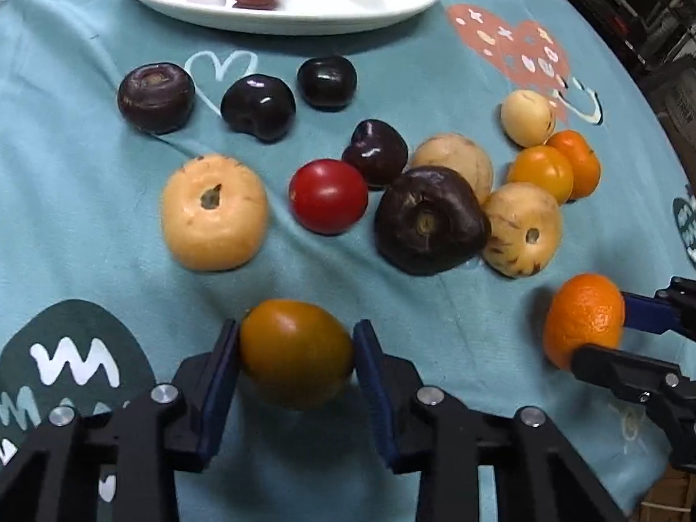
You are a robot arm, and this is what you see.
The teal patterned cloth at (7, 276) appears at a camera distance of 126mm.
From the image, the width of the red tomato at (329, 196) is estimated at 32mm.
The depth of the red tomato at (329, 196) is 137mm.
